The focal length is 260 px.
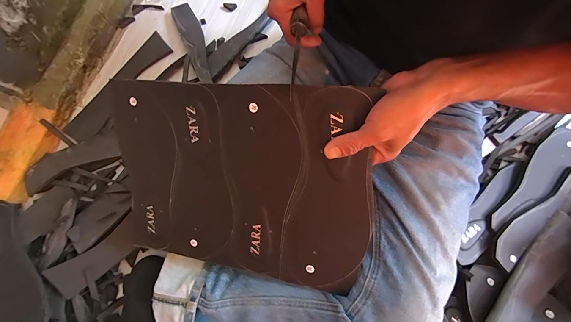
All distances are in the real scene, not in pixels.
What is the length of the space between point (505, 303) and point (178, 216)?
516 millimetres

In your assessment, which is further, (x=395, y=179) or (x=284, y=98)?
(x=395, y=179)

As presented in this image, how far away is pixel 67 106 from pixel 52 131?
5.7cm

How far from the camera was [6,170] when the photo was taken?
1.608 ft

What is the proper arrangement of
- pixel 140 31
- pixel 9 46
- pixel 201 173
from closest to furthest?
pixel 201 173 → pixel 9 46 → pixel 140 31

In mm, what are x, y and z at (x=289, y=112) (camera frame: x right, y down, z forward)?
(4, -53, 289)

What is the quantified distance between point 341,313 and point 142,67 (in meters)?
0.585

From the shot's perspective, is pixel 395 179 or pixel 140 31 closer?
pixel 395 179

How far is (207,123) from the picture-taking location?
32.4cm

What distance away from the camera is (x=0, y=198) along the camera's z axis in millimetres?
490

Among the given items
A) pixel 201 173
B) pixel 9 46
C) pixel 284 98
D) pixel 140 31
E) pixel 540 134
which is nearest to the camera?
pixel 284 98

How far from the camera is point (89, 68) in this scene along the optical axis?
1.815 feet

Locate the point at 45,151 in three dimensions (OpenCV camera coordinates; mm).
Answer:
(-473, -20, 518)

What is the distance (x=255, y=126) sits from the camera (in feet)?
1.007

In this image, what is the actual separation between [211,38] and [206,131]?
331mm

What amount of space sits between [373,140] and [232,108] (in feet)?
0.524

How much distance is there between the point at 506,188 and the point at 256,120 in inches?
18.93

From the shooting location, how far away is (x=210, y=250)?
0.381 meters

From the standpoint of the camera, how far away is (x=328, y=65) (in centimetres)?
40.7

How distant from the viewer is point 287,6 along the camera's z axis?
12.32 inches

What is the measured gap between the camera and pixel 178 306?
1.305 feet

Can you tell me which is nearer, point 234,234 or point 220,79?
point 234,234

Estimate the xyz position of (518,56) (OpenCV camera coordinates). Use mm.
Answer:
(212, -94, 239)
